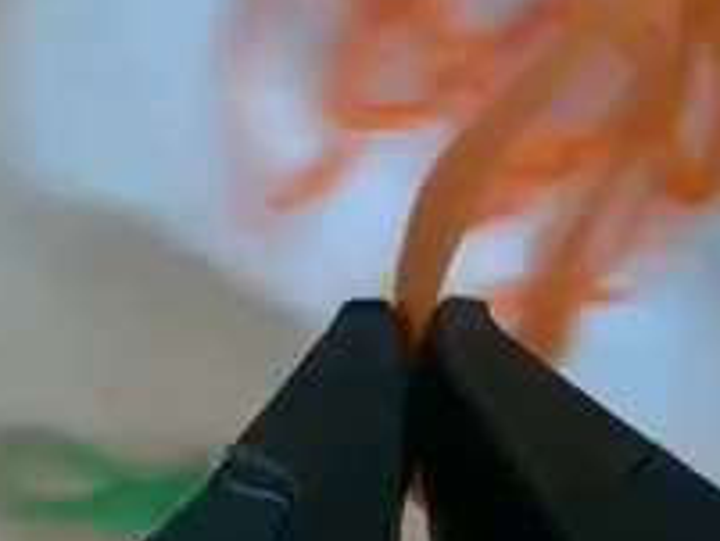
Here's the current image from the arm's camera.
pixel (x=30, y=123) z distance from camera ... 25.4 cm
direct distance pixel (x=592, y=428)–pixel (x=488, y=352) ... 1.5 cm
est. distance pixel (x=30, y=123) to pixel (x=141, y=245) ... 3.8 cm
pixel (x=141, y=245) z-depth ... 26.9 cm
